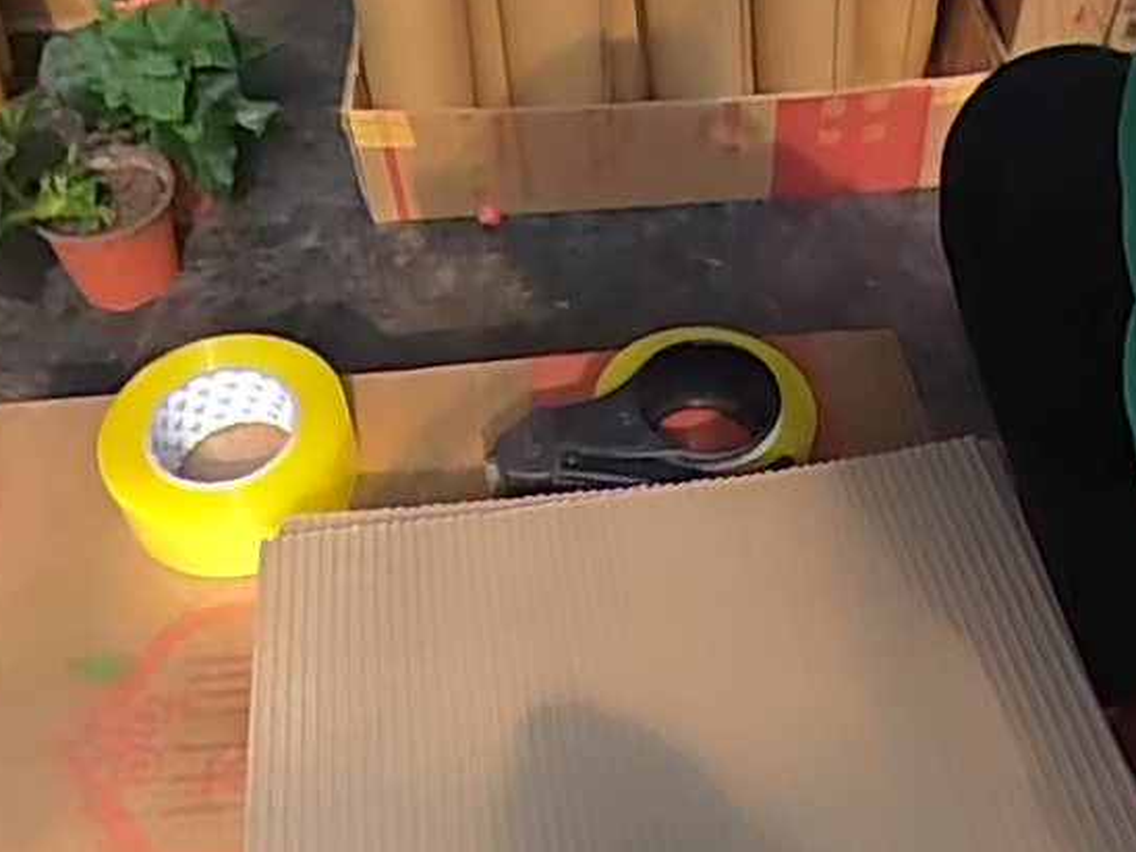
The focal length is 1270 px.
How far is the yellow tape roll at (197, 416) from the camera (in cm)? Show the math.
Edges: (96, 455), (357, 455)
True size: about 14.4 cm
Apparent size = 357 - 96 = 261 px
Depth = focal length * true size / apparent size = 1270 * 14.4 / 261 = 70.1 cm
